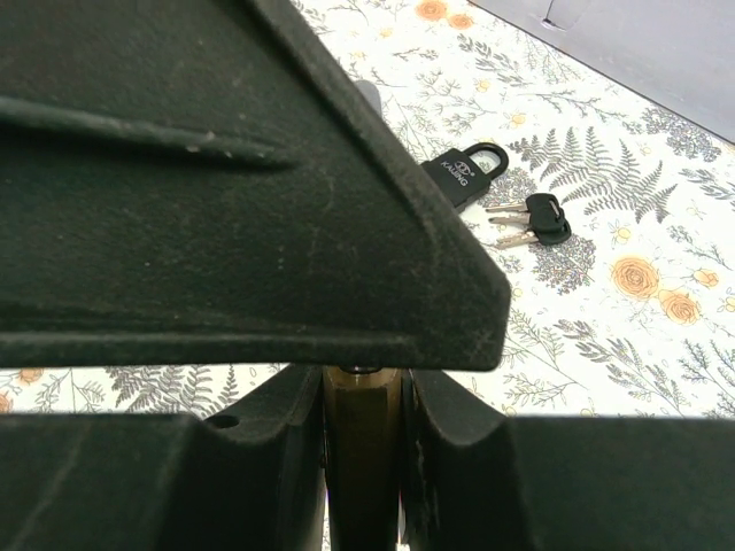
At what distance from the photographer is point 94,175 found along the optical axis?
0.151 ft

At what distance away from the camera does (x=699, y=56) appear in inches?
16.45

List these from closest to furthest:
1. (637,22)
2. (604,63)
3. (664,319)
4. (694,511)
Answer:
(694,511) → (664,319) → (637,22) → (604,63)

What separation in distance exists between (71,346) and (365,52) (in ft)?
1.774

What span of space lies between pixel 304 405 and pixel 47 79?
0.062 meters

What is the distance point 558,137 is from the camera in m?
0.444

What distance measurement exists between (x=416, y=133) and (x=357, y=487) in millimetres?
417

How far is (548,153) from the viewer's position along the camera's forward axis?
0.437 meters

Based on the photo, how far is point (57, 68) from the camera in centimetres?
4.4

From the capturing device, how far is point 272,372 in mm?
367

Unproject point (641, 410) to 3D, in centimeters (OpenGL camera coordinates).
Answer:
(20.5, -9.7, -33.5)

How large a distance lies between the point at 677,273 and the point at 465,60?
30.8 centimetres

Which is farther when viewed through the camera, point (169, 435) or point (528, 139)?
point (528, 139)

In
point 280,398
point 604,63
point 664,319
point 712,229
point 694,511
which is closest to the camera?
point 694,511

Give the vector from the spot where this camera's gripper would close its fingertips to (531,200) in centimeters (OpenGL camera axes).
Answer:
(15.1, 9.2, -26.2)

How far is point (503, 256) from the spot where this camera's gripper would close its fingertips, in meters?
0.277

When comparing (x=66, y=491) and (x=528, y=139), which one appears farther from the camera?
(x=528, y=139)

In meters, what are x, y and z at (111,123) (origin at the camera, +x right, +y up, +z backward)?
(-0.025, 0.015, -0.044)

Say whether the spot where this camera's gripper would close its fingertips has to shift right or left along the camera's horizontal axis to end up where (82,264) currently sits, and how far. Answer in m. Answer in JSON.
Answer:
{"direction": "left", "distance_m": 0.029}

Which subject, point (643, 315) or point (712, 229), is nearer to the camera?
point (643, 315)

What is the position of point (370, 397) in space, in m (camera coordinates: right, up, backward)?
(0.000, -0.023, -0.088)

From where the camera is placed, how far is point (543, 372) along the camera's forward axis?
1.152 ft

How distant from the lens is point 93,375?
0.376 metres

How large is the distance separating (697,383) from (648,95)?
30.1 centimetres

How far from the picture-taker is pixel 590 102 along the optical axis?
46.1 centimetres

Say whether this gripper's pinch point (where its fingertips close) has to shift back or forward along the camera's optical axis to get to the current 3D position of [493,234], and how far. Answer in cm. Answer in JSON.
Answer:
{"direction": "forward", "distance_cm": 25.5}

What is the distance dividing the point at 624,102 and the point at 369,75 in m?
0.268
